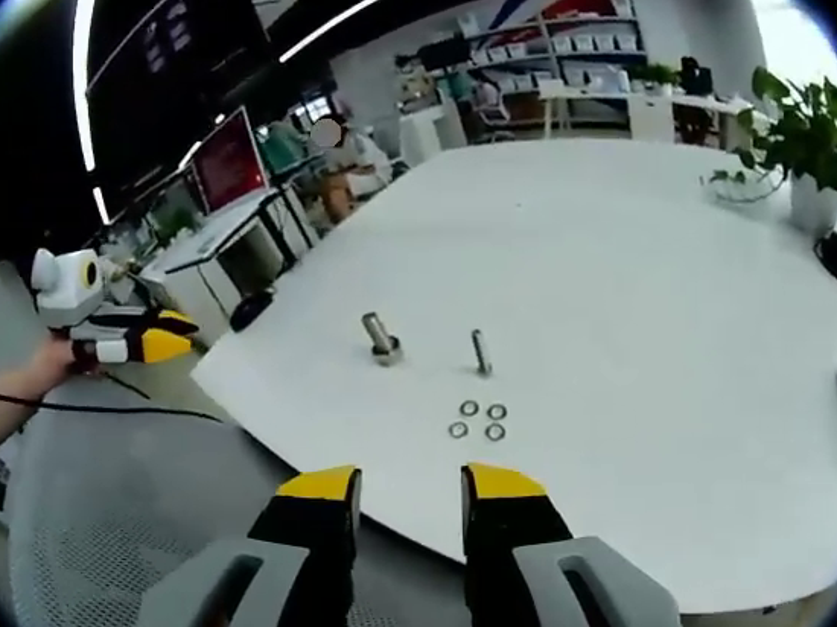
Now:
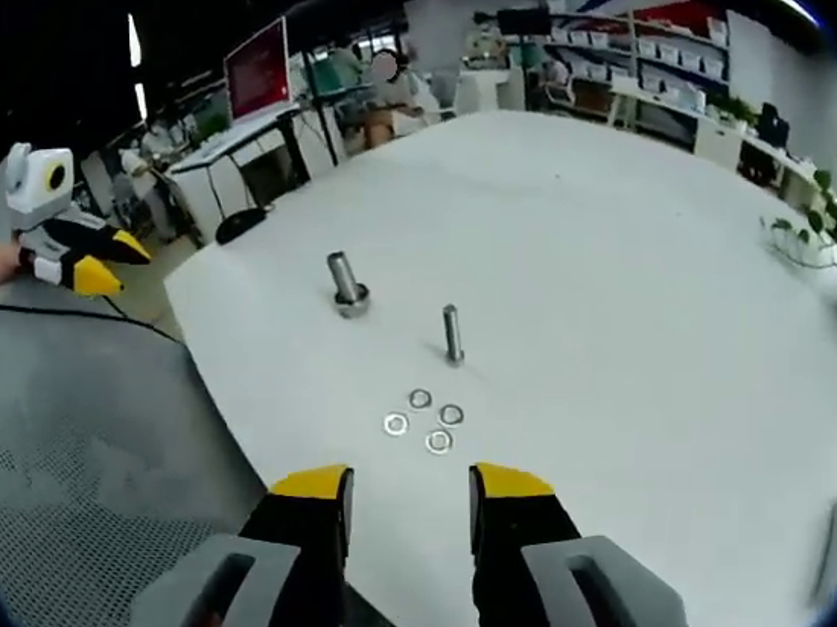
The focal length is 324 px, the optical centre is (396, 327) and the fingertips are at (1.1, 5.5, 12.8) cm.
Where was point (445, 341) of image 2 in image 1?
[476, 360]
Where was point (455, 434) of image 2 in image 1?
[505, 426]
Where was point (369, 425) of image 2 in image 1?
[435, 436]
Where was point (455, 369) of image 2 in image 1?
[488, 380]
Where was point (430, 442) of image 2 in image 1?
[488, 436]
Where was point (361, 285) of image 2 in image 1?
[392, 337]
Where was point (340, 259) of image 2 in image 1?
[373, 318]
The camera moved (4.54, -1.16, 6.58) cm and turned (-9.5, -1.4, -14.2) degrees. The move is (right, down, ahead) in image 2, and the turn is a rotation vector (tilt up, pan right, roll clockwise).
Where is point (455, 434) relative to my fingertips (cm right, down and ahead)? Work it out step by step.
In image 1: (505, 426)
Lens distortion: too large to triangulate
Estimated depth: about 22.1 cm
Right of the camera: about 4.3 cm
Down from the camera: about 7.7 cm
Offset = (right, down, depth) - fingertips = (4.3, 7.7, 22.1) - (1.1, 5.5, 12.8) = (3.2, 2.2, 9.3) cm
Would the fingertips close on that exact spot? no
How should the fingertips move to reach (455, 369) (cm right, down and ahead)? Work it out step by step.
In image 1: (488, 380)
Lens distortion: too large to triangulate
Estimated depth: about 26.0 cm
Right of the camera: about 4.9 cm
Down from the camera: about 3.4 cm
Offset = (right, down, depth) - fingertips = (4.9, 3.4, 26.0) - (1.1, 5.5, 12.8) = (3.8, -2.1, 13.2) cm
Would the fingertips close on that exact spot? no
